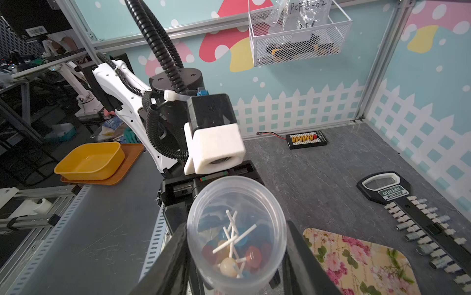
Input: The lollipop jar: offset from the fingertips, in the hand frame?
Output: 0.1cm left / 1.6cm up / 1.5cm forward.
